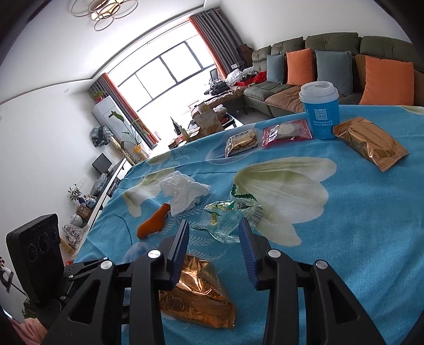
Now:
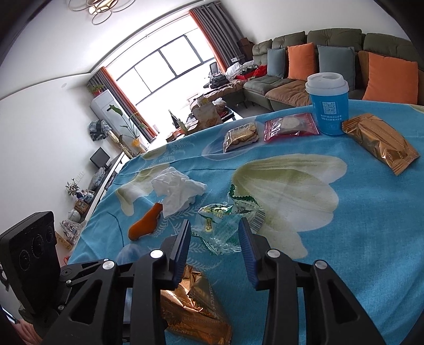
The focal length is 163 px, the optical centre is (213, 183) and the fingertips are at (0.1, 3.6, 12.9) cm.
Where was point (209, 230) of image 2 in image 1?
[214, 223]
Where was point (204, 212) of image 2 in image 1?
[210, 208]
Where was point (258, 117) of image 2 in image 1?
[257, 124]
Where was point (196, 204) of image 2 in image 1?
[201, 204]
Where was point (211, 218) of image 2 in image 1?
[216, 213]
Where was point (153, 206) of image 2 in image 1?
[160, 206]
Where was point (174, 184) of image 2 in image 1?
[181, 185]
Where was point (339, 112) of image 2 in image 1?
[329, 118]
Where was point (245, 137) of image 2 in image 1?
[245, 142]
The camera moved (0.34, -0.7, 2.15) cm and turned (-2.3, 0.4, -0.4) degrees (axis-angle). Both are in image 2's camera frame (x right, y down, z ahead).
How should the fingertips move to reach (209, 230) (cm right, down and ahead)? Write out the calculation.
In image 1: (214, 223)
Lens distortion: small
Without the rotation = (214, 223) rotated by (2.3, -0.4, 0.4) degrees = (213, 216)
Parallax in y = 216 − 230 = -14 px
Pixels from centre = 216 − 183 = 33 px
Depth = (focal length × move down − pixels from centre × move ahead) ÷ parallax = (163 × (-0.7) − 33 × 2.15) ÷ (-14) = (-114.1 − 70.95) ÷ (-14) = -185.05 ÷ (-14) = 13.2 cm
Right of the camera = (x − centre x) × depth ÷ focal length = (209 − 213) × 13.2 ÷ 163 = -0.3 cm
Down from the camera = (y − centre y) × depth ÷ focal length = (230 − 183) × 13.2 ÷ 163 = 3.8 cm
Offset = (right, down, depth) − fingertips = (-0.3, 3.8, 13.2) − (0.1, 3.6, 12.9) = (-0.4, 0.2, 0.3) cm
Between the fingers? yes
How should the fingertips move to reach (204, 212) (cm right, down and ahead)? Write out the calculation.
In image 1: (210, 208)
Lens distortion: too large to triangulate
Depth ≈ 14.0 cm
Right of the camera = (x − centre x) × depth ÷ focal length = (204 − 213) × 14.0 ÷ 163 = -0.8 cm
Down from the camera = (y − centre y) × depth ÷ focal length = (212 − 183) × 14.0 ÷ 163 = 2.5 cm
Offset = (right, down, depth) − fingertips = (-0.8, 2.5, 14.0) − (0.1, 3.6, 12.9) = (-0.9, -1.1, 1.1) cm
Between the fingers? maybe
